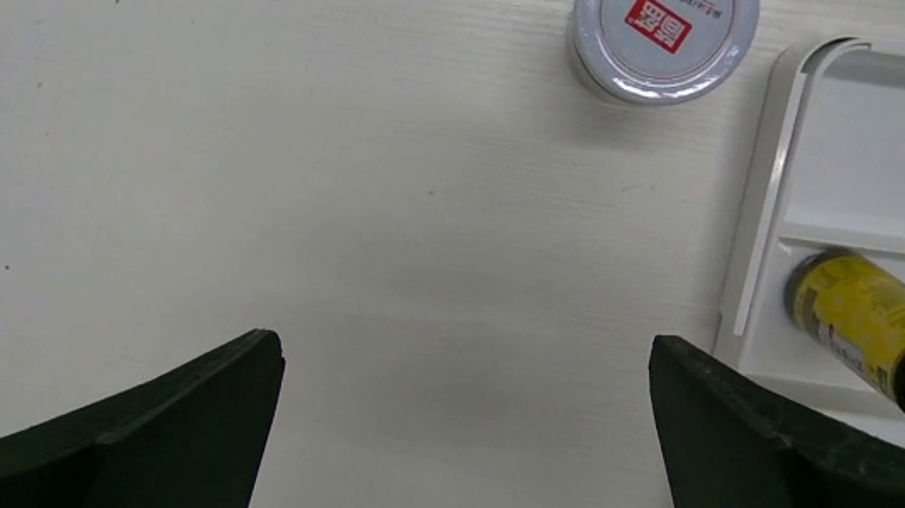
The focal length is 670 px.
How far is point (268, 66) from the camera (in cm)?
33.2
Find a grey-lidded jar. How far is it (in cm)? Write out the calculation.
Location: (665, 4)
Edge pixels: (573, 9), (758, 9)
Apparent span = 758 - 573 = 185 px
True span: about 6.1 cm
Distance from the camera = focal length * true span / apparent span = 670 * 6.1 / 185 = 22.1 cm
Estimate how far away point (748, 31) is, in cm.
22.1
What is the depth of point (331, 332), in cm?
36.5
